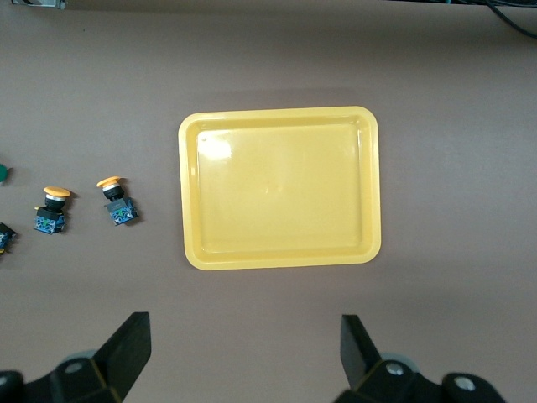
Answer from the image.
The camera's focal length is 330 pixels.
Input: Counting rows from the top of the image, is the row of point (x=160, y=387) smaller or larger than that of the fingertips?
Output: Larger
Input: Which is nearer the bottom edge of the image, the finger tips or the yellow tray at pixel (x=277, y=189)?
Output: The finger tips
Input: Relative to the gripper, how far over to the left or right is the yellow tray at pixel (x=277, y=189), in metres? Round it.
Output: Right 0.03 metres
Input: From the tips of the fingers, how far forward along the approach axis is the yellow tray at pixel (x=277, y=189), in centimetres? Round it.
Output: 42 centimetres
